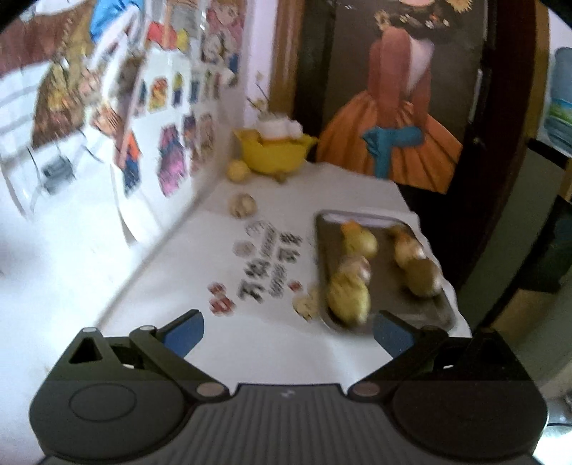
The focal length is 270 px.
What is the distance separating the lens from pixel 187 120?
38.4cm

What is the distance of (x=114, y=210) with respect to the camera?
273 millimetres

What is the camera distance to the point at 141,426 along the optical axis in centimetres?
4.1

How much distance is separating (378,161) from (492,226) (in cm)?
53.7

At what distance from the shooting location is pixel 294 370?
0.263 metres

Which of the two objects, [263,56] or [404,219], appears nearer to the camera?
[404,219]

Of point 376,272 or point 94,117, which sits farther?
point 376,272

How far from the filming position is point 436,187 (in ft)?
3.292

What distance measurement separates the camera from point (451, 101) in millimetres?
777

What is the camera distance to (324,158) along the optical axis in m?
1.016

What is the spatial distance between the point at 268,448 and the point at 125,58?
13.82 inches

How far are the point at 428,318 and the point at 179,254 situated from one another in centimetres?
38.5

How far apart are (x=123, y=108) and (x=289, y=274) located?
12.62 inches

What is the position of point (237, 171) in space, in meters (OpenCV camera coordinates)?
(-0.121, -0.181, 0.606)

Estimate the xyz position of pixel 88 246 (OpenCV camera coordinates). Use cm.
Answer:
(-22.2, -0.1, 23.5)

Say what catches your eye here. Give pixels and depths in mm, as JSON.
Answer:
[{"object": "yellow round fruit", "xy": [361, 241], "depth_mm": 399}, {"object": "yellow-green pear", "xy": [349, 299], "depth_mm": 303}, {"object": "metal tray", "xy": [390, 300], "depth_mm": 362}, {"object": "striped fruit", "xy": [243, 206], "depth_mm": 482}, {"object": "yellow bowl", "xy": [274, 154], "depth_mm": 620}, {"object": "orange dress", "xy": [393, 118], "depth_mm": 869}]

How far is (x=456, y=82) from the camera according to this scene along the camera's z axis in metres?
0.725

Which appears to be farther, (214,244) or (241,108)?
(241,108)
